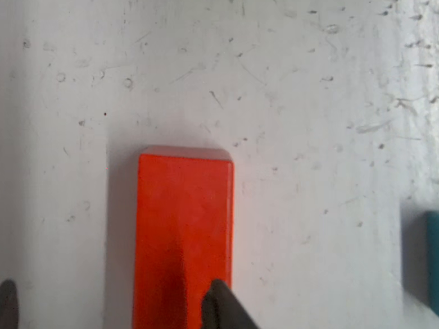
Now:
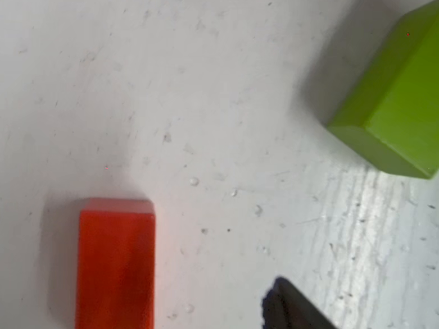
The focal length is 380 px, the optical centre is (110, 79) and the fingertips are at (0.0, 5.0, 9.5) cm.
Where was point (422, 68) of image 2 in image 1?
out of view
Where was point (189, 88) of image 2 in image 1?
out of view
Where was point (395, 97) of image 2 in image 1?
out of view
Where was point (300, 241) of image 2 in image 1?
[178, 100]
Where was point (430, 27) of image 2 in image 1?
out of view
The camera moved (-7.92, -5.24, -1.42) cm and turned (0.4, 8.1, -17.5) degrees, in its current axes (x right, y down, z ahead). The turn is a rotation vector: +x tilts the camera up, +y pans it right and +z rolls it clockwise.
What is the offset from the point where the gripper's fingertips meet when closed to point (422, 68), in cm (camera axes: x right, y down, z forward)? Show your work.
Same point in image 1: out of view, so can't triangulate
Depth ≈ 14.1 cm
Right of the camera = (x - centre x) * depth / focal length = (422 - 110) * 14.1 / 380 = 11.6 cm
Down from the camera = (y - centre y) * depth / focal length = (68 - 79) * 14.1 / 380 = -0.4 cm
Offset = (right, down, depth) - fingertips = (11.6, -0.4, 14.1) - (0.0, 5.0, 9.5) = (11.6, -5.4, 4.6) cm
If I closed now, would that point be between the fingertips? no
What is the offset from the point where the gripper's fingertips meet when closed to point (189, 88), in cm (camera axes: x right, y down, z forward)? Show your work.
Same point in image 1: out of view, so can't triangulate
Depth ≈ 17.5 cm
Right of the camera = (x - centre x) * depth / focal length = (189 - 110) * 17.5 / 380 = 3.6 cm
Down from the camera = (y - centre y) * depth / focal length = (88 - 79) * 17.5 / 380 = 0.4 cm
Offset = (right, down, depth) - fingertips = (3.6, 0.4, 17.5) - (0.0, 5.0, 9.5) = (3.6, -4.6, 8.0) cm
If I closed now, would that point be between the fingertips? no
